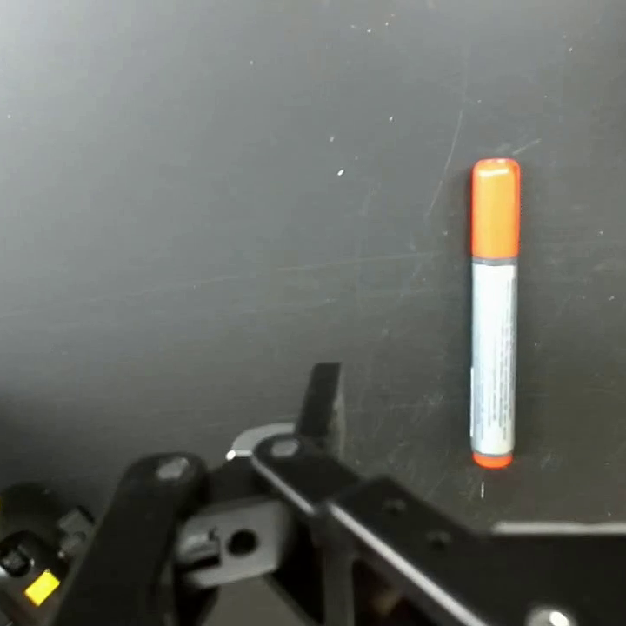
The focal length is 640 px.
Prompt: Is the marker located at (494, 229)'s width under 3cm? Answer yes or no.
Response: Yes

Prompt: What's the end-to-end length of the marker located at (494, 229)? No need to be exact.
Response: 13cm

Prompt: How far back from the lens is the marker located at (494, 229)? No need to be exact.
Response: 24cm

